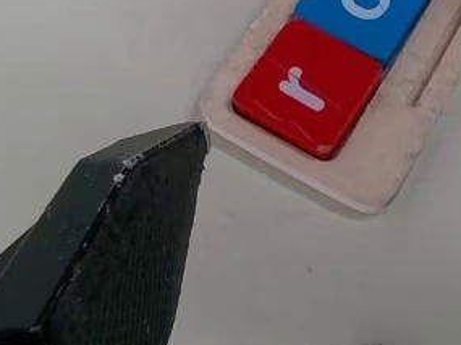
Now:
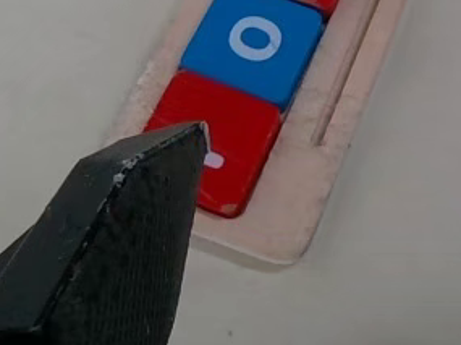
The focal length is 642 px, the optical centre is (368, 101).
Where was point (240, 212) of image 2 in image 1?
[333, 156]
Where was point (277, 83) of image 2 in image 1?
[381, 42]
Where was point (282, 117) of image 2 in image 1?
[382, 74]
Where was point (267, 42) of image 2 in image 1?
[376, 4]
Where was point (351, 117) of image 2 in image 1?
[448, 84]
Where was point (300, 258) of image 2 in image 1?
[385, 208]
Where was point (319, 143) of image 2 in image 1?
[414, 104]
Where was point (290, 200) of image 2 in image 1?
[382, 152]
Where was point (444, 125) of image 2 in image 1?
out of view
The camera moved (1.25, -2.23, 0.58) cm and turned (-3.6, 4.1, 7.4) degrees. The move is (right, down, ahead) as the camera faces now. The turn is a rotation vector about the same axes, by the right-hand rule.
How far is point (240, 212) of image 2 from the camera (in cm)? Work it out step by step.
Match in image 1: (333, 156)
Lens distortion: small
With the camera's turn undone = (333, 156) rotated by (3.6, -4.1, -7.4) degrees = (292, 123)
Disparity in y = 123 - 212 = -89 px
Pixels from centre = 123 - 101 = 22 px
Depth = (focal length * move down - pixels from centre * move ahead) / disparity = (642 * (-2.23) - 22 * 0.58) / (-89) = (-1431.66 - 12.76) / (-89) = -1444.42 / (-89) = 16.2 cm
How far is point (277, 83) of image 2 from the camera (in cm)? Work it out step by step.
Match in image 1: (381, 42)
Lens distortion: small
With the camera's turn undone = (381, 42) rotated by (3.6, -4.1, -7.4) degrees = (325, 3)
Disparity in y = 3 - 83 = -80 px
Pixels from centre = 3 - 101 = -98 px
Depth = (focal length * move down - pixels from centre * move ahead) / disparity = (642 * (-2.23) - (-98) * 0.58) / (-80) = (-1431.66 - (-56.84)) / (-80) = -1374.82 / (-80) = 17.2 cm
